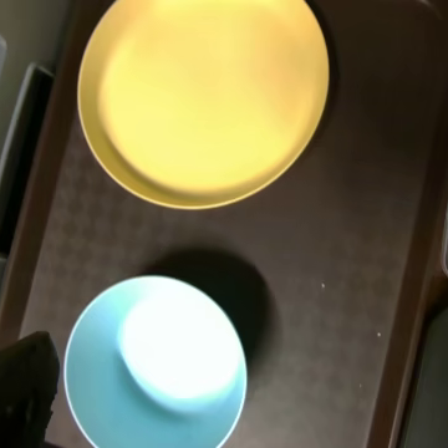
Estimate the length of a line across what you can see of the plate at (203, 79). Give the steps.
Real size ≈ 18.0 cm
Edge pixels: (79, 104), (324, 104)
Size in pixels = 324 - 79 = 245 px
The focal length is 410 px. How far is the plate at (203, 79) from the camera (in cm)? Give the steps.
Depth = focal length * real size / size in pixels = 410 * 18.0 / 245 = 30.1 cm
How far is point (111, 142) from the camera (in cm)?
30.8
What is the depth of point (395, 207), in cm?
27.3
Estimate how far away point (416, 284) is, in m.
0.262
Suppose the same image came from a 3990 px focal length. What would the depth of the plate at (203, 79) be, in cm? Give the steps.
Depth = focal length * real size / size in pixels = 3990 * 18.0 / 245 = 293.1 cm
